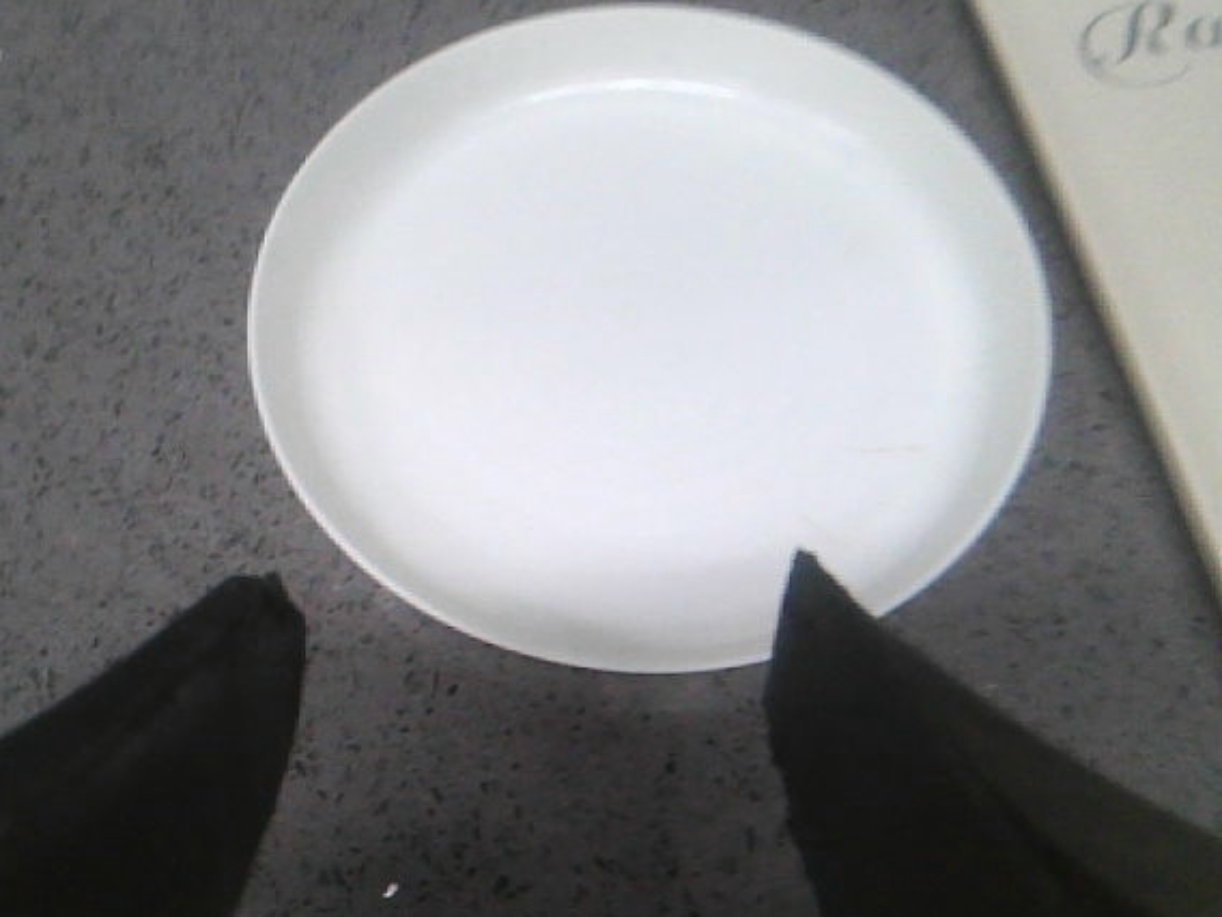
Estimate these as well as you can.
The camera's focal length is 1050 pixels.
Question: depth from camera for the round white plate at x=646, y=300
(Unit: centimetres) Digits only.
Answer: 27.1

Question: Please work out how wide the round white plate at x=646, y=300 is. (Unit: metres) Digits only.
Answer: 0.183

